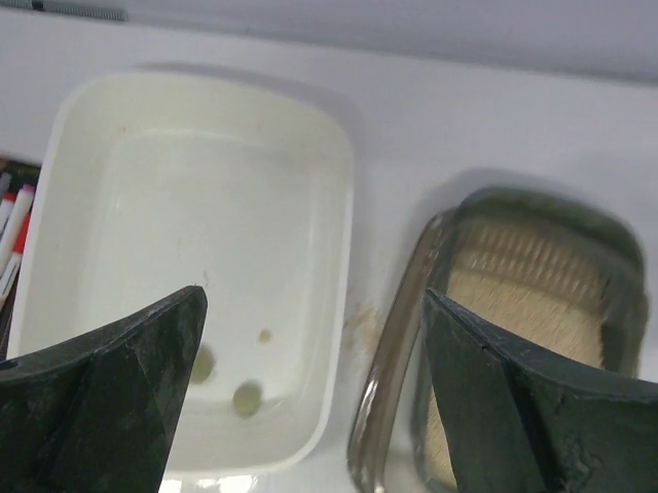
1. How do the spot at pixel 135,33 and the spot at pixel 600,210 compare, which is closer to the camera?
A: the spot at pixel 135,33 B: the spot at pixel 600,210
A: the spot at pixel 135,33
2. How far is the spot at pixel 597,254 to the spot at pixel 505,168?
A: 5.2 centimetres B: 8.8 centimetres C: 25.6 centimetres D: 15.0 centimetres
D: 15.0 centimetres
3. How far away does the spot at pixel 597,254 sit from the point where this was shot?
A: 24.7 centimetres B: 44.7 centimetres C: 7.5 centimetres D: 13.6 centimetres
B: 44.7 centimetres
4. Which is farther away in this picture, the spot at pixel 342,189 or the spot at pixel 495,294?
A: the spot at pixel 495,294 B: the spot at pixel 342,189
A: the spot at pixel 495,294
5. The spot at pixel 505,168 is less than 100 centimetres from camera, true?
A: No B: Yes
B: Yes
